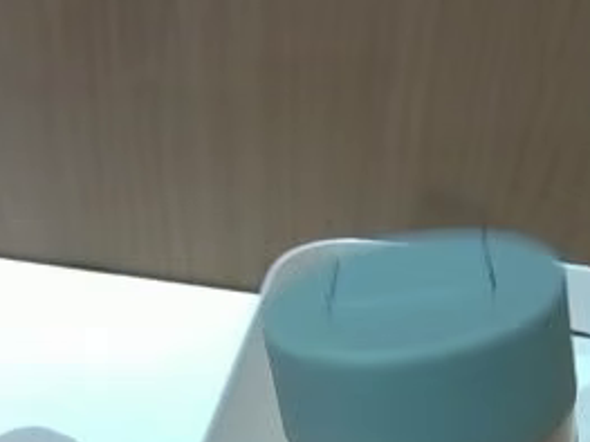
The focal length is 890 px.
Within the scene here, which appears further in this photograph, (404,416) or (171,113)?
(171,113)

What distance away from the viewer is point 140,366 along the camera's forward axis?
458mm

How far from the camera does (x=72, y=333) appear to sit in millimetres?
482

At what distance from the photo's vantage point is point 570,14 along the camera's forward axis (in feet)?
1.291

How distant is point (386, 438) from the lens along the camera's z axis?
0.368 feet

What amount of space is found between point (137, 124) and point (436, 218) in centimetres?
16.0

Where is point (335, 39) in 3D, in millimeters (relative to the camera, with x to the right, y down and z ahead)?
(20, -85, 427)

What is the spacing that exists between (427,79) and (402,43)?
21 mm

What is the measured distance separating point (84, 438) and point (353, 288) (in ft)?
1.047

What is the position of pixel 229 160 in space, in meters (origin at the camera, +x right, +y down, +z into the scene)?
(-0.032, -0.031, 0.475)

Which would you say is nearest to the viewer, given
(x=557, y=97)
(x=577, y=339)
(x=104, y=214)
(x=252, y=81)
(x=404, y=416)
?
(x=404, y=416)

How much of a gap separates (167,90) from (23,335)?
0.147 meters

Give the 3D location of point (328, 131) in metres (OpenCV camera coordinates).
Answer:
(0.018, -0.045, 0.452)

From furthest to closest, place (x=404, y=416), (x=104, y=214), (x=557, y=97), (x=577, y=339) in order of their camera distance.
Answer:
(x=104, y=214), (x=557, y=97), (x=577, y=339), (x=404, y=416)

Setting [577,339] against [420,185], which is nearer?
[577,339]

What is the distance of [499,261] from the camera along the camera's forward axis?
0.415 ft

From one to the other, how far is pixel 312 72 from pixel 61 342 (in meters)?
0.189

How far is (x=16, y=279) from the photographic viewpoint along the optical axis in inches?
20.65

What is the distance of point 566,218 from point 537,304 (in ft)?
1.150

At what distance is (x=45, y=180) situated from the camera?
0.505 m

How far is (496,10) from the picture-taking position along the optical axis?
40.2 cm

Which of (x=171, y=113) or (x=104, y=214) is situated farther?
(x=104, y=214)

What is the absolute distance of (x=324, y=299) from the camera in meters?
0.126
